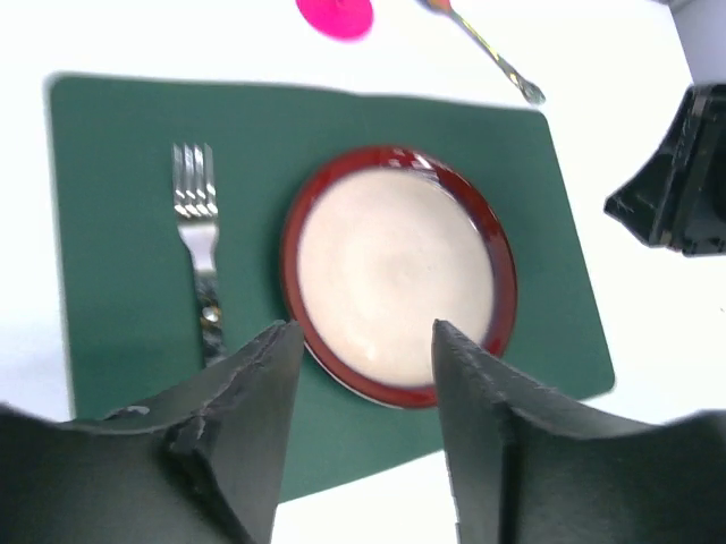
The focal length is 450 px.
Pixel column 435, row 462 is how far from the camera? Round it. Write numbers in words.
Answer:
thirty-three centimetres
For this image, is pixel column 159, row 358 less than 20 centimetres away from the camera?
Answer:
nope
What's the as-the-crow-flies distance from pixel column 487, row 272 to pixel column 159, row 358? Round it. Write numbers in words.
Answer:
twenty-six centimetres
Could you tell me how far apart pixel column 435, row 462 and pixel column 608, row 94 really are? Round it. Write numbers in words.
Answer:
forty-eight centimetres
